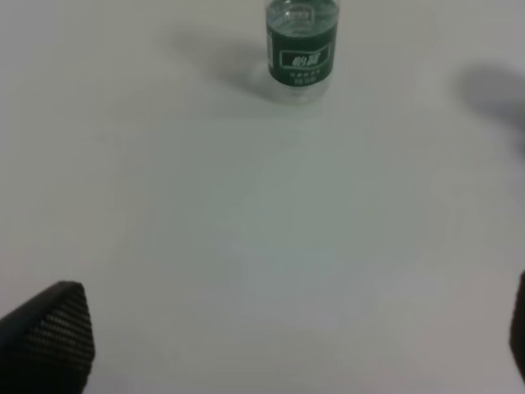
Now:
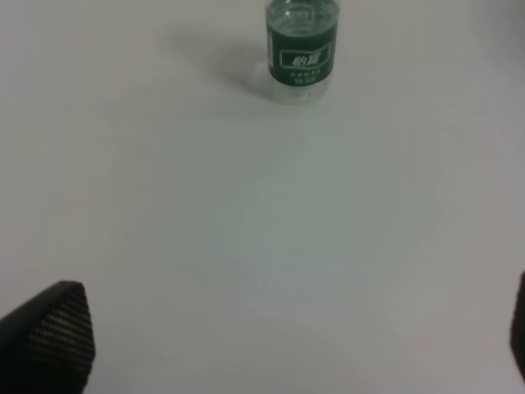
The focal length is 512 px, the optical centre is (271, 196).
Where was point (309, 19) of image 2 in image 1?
[309, 19]
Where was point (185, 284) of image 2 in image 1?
[184, 284]
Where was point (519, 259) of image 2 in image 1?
[518, 260]
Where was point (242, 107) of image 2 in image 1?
[242, 107]
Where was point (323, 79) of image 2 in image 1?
[323, 79]
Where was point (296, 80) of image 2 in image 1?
[296, 81]
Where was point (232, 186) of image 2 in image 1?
[231, 187]
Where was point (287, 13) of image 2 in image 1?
[287, 13]
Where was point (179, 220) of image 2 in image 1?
[179, 221]
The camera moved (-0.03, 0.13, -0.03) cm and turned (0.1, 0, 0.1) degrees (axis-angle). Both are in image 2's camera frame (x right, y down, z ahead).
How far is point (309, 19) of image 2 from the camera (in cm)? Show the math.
Match in image 1: (309, 19)
Lens distortion: small
With the camera's turn undone = (309, 19) rotated by (-0.1, 0, -0.1) degrees = (309, 20)
Shift in y = 20 - 19 = 1 px, too small to triangulate
Estimated depth: about 40.2 cm
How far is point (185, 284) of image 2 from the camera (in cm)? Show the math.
Match in image 1: (184, 284)
Lens distortion: small
With the camera's turn undone = (184, 284) rotated by (-0.1, 0, -0.1) degrees = (184, 285)
Shift in x = 184 - 185 = -1 px, too small to triangulate
Estimated depth: about 35.9 cm
